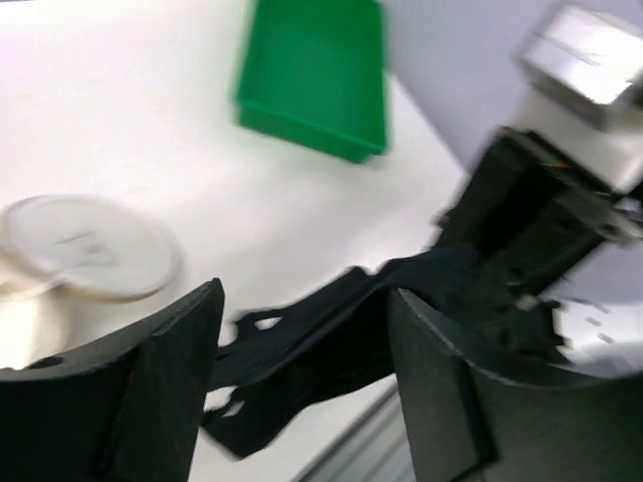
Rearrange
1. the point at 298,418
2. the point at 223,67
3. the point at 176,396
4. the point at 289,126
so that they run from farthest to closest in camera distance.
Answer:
1. the point at 223,67
2. the point at 289,126
3. the point at 298,418
4. the point at 176,396

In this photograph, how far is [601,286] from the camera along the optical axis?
2.353 feet

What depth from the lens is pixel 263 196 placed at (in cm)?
55.7

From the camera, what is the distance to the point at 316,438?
1.519ft

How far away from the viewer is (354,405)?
1.631 feet

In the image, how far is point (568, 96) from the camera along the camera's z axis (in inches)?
5.97

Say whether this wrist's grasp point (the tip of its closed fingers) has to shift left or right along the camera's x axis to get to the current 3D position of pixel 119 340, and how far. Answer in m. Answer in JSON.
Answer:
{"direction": "left", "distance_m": 0.040}

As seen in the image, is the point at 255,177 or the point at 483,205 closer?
the point at 483,205

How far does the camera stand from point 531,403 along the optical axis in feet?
0.157

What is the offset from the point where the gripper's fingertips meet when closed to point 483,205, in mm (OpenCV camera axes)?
(87, -37, 45)

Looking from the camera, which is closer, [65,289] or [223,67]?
[65,289]

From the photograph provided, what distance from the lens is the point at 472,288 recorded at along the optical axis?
0.193 m

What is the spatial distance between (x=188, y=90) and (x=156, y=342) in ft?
1.850

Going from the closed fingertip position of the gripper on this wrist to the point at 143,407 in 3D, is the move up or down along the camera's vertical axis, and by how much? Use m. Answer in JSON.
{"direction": "down", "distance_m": 0.017}

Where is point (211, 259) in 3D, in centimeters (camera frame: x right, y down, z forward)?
(-13.6, 2.0, 49.1)

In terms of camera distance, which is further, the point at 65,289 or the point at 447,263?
the point at 65,289

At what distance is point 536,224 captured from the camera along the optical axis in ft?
0.592

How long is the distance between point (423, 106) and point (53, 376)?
0.857 meters

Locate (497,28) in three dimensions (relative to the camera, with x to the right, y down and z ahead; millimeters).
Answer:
(297, -360, 650)

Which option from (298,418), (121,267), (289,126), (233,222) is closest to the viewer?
(121,267)

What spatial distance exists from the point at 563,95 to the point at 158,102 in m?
0.524

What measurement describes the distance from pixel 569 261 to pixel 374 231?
1.436 feet

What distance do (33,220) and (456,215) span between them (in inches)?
15.54

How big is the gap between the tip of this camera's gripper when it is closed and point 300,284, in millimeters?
382

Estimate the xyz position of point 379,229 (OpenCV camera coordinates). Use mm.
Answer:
(93, -22, 622)

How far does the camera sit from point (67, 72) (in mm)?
506

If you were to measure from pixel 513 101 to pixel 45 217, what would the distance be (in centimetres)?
71.6
